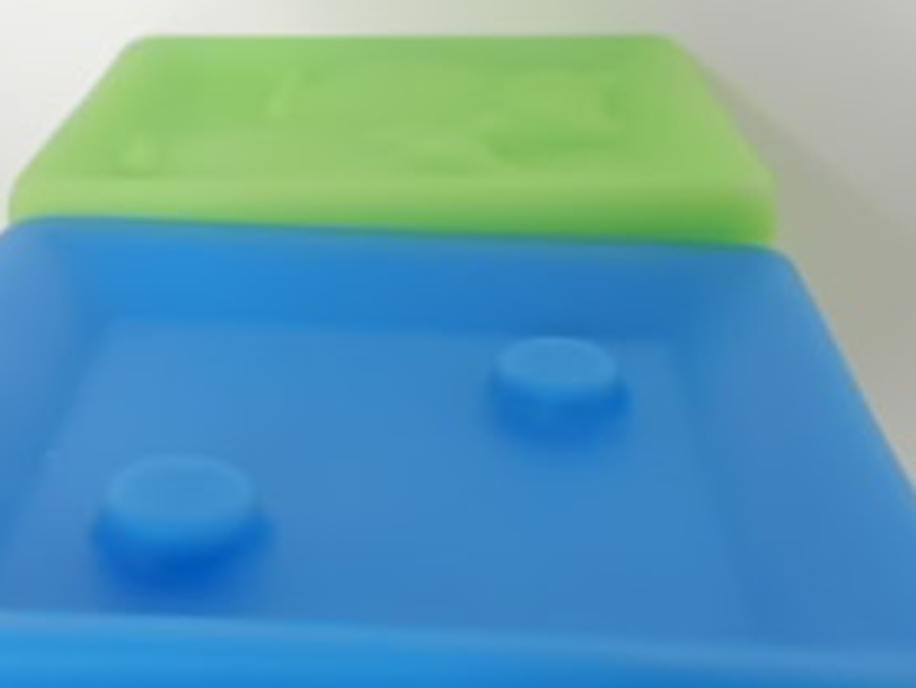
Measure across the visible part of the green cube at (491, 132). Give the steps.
Physical size ~ 5.3 cm
Opposite edges: (70, 119), (742, 141)
Apparent size = sqrt((742 - 70)**2 + (141 - 119)**2) = 672 px
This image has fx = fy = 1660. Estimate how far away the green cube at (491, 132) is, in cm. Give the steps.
Depth = focal length * physical size / apparent size = 1660 * 5.3 / 672 = 13.1 cm
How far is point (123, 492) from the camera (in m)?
0.077
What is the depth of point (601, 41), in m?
0.159
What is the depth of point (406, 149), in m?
0.127
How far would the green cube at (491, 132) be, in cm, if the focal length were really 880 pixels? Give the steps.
Depth = focal length * physical size / apparent size = 880 * 5.3 / 672 = 6.9 cm
